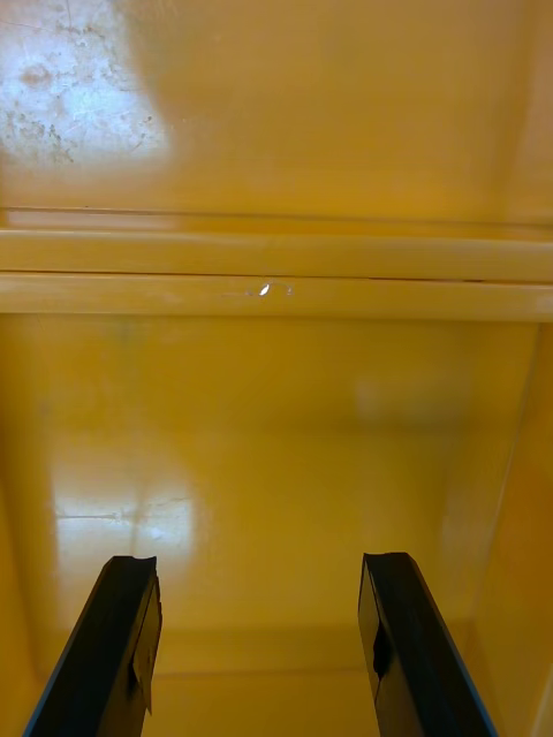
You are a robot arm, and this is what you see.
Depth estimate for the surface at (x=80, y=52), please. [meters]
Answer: 0.194 m.
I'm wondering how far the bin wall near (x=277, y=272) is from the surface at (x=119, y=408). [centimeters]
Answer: 13.2 cm.
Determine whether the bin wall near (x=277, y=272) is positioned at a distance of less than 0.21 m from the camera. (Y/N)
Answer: Y.
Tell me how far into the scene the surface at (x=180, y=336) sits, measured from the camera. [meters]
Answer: 0.237 m.
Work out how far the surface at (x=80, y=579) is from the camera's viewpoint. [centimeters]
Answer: 28.5 cm.
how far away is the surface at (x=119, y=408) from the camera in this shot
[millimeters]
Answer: 248 mm.
